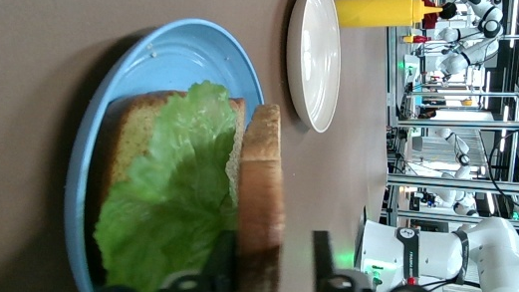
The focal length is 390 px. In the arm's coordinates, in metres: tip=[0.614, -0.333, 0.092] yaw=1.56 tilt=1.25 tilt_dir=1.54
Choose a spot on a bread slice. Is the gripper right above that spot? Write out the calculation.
Bread slice: pixel (261, 205)
Going straight down, the gripper lands at: (199, 240)
Error right in the picture ≈ -0.032 m (measured parallel to the ground, though from here the point appears right of the landing spot)
Error up in the picture ≈ 0.033 m
Picture right, in the arm's axes = (cos(yaw), sin(yaw)) = (cos(1.56), sin(1.56)) = (0.011, 1.000)
Picture up, in the arm's axes = (-sin(yaw), cos(yaw)) = (-1.000, 0.011)
Move = error right × picture right + error up × picture up = -0.032 × (0.011, 1.000) + 0.033 × (-1.000, 0.011) = (-0.033, -0.032) m
New position = tip + move = (0.614, -0.333) + (-0.033, -0.032) = (0.581, -0.365) m
Distance to move = √((-0.033)² + (-0.032)²) = 0.046 m
Lined up (within 0.02 m)? 0.046 ≥ 0.02, so no
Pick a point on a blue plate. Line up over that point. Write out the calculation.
Blue plate: pixel (192, 51)
Going straight down, the gripper lands at: (199, 240)
Error right in the picture ≈ 0.088 m
Error up in the picture ≈ 0.090 m
Picture right, in the arm's axes = (cos(yaw), sin(yaw)) = (cos(1.56), sin(1.56)) = (0.011, 1.000)
Picture up, in the arm's axes = (-sin(yaw), cos(yaw)) = (-1.000, 0.011)
Move = error right × picture right + error up × picture up = 0.088 × (0.011, 1.000) + 0.090 × (-1.000, 0.011) = (-0.089, 0.089) m
New position = tip + move = (0.614, -0.333) + (-0.089, 0.089) = (0.525, -0.244) m
Distance to move = √((-0.089)² + 0.089²) = 0.126 m
Lined up to begin with (within 0.02 m)? 0.126 ≥ 0.02, so no
